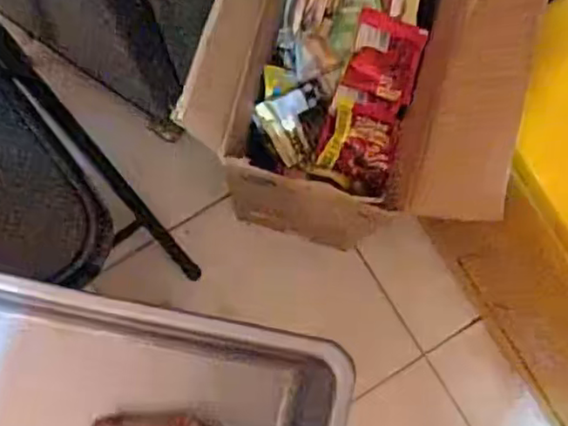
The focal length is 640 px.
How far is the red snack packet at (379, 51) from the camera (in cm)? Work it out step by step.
Edges: (397, 19), (374, 96)
Real size: about 10.3 cm
Size in pixels = sqrt((397 - 374)^2 + (96 - 19)^2) = 80 px
Depth = focal length * real size / size in pixels = 640 * 10.3 / 80 = 82.4 cm
